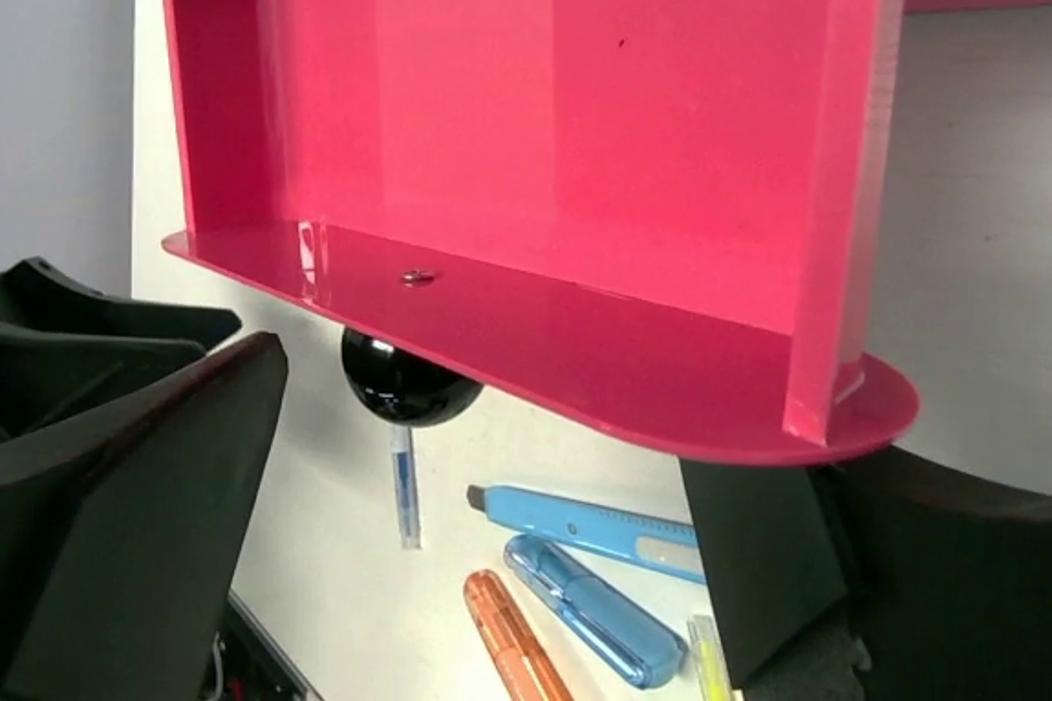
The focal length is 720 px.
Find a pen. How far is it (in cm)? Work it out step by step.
Location: (527, 672)
Edges: (490, 656), (531, 631)
Span in pixels = √((531 - 490)² + (656 - 631)²) = 48 px
Physical span ≈ 2.3 cm
Distance from the camera = focal length · physical span / span in pixels = 720 · 2.3 / 48 = 34.5 cm
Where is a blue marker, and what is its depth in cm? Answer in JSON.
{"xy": [641, 540], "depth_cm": 26.9}
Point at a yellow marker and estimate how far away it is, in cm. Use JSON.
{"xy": [697, 632], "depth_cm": 26.3}
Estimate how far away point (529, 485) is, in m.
0.32
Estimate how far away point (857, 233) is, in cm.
7.6
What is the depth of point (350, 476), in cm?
43.2
